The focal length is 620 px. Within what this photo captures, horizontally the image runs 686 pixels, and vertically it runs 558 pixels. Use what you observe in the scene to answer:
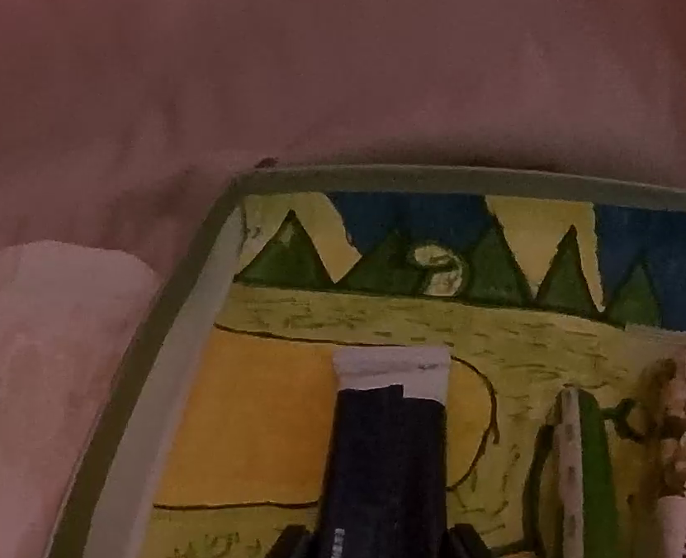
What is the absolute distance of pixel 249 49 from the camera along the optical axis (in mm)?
388

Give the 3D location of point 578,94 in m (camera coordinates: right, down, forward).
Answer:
(0.142, -0.119, 0.351)

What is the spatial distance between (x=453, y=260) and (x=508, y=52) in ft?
0.578

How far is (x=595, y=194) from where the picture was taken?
0.881 feet

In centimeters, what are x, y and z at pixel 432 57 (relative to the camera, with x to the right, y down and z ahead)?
(5.4, -14.3, 37.3)

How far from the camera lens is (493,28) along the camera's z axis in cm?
35.7

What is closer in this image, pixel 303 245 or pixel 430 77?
pixel 303 245

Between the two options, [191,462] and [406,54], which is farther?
[406,54]

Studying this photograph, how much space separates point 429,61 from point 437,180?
0.129m

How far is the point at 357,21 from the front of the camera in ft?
1.230

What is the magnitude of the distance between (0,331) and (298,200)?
15.0cm

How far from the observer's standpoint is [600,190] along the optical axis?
0.267 m

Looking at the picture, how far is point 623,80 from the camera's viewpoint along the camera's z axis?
333 millimetres

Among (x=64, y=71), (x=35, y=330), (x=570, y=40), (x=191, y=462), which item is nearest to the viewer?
(x=191, y=462)

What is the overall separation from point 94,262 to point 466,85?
24.4cm

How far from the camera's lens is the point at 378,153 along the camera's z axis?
0.384 m

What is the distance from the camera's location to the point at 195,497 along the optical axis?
197 mm
